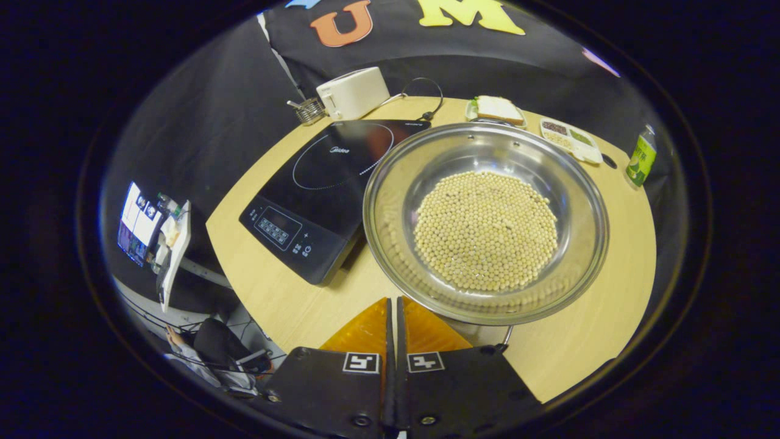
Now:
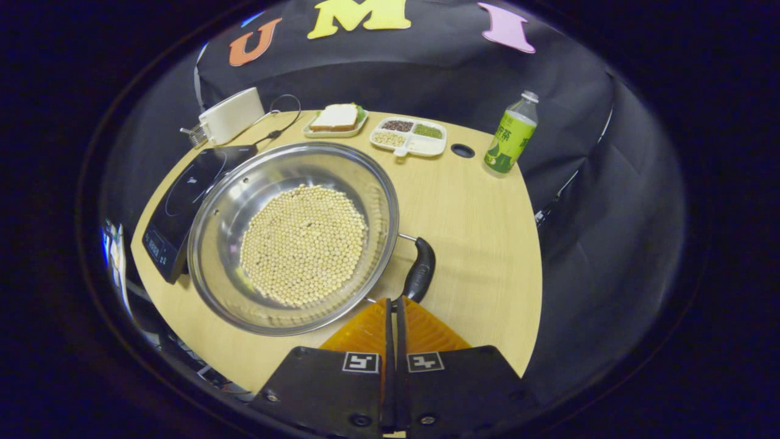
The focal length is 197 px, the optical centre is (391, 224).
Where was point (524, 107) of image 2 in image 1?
moved
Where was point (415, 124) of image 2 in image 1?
[568, 129]
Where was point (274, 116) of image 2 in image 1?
[403, 99]
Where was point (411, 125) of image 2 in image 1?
[565, 130]
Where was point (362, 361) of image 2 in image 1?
on the gripper
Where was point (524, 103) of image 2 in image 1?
moved
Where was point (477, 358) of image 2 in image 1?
on the gripper
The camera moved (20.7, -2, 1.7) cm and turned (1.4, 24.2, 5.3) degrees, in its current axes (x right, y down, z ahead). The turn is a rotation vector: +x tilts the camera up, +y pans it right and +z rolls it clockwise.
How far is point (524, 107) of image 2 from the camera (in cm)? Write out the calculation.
Match in image 1: it moved, so can't triangulate
Estimated depth ≈ 20.8 cm
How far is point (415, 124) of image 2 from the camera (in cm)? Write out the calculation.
Match in image 1: (568, 129)
Lens distortion: too large to triangulate
Estimated depth ≈ 42.2 cm
